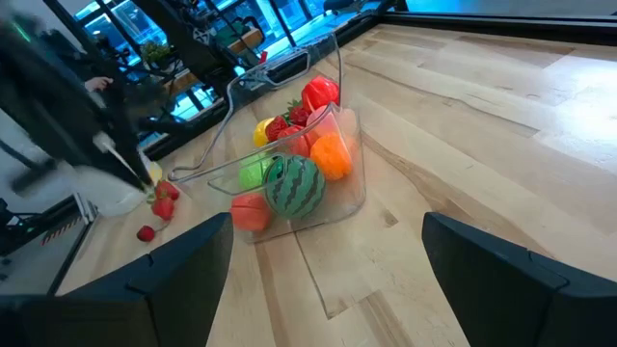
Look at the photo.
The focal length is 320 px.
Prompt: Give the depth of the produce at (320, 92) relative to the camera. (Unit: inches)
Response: 16.6

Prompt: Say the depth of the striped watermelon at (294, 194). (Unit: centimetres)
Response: 28.8

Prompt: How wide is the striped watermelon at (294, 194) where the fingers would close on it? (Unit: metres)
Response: 0.055

